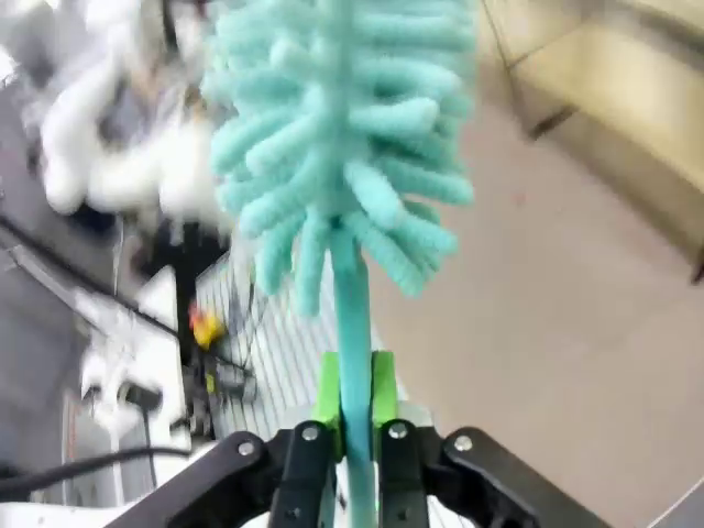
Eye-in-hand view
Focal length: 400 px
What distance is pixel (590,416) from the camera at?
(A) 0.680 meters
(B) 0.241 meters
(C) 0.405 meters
(C) 0.405 meters
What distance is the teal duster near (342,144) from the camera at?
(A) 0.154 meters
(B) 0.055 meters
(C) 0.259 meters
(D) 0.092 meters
(D) 0.092 meters
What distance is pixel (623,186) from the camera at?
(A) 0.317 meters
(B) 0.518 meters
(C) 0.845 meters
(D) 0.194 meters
(B) 0.518 meters
